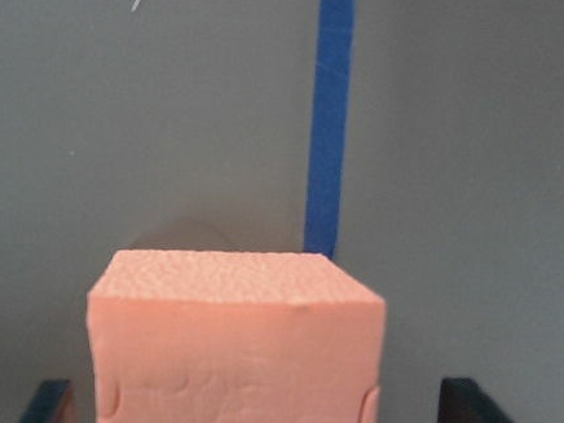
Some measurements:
The up/down move of the end effector in its own frame that lines it up with the orange block is 2.6 centimeters up.
The lateral move that lines the hand up with the orange block is 0.6 centimeters to the left.
The z-distance from the camera to the orange block is 11.6 centimeters.
